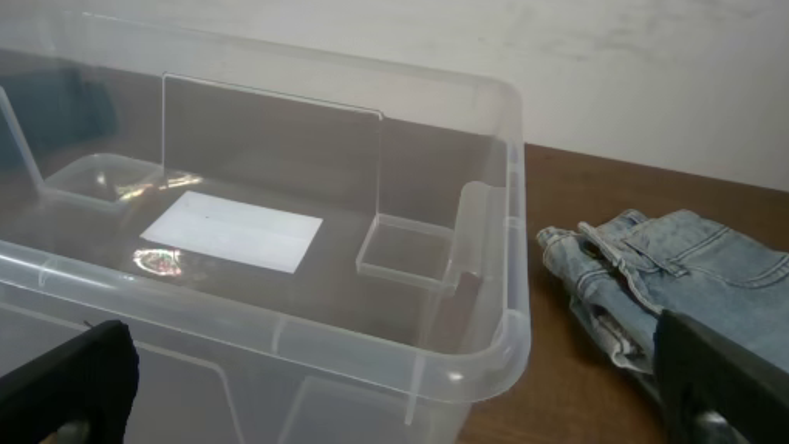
- How far from the camera would you say the container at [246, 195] is?
a. 647 mm
b. 300 mm
c. 441 mm
- c
- Say how far the tool tip is from the jeans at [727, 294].
a. 347 mm
b. 632 mm
- a
- From the wrist camera, does the container show up left or right of the gripper?
a. left
b. right
- a
